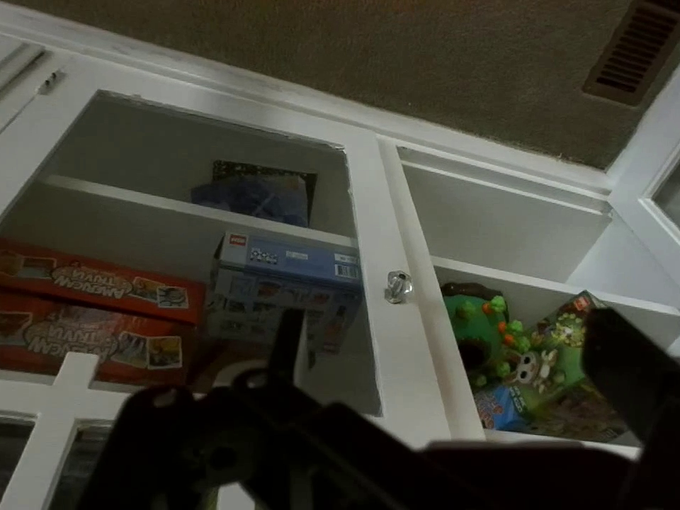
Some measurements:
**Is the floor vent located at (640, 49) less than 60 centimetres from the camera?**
No.

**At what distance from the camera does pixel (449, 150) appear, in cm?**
Roughly 101.4 centimetres.

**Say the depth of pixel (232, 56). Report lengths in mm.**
Roughly 946 millimetres.

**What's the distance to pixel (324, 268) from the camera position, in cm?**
Roughly 68.5 centimetres.

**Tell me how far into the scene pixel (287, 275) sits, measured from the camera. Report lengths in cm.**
Roughly 66.5 centimetres.

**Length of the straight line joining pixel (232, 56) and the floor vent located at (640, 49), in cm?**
Roughly 76.8 centimetres.

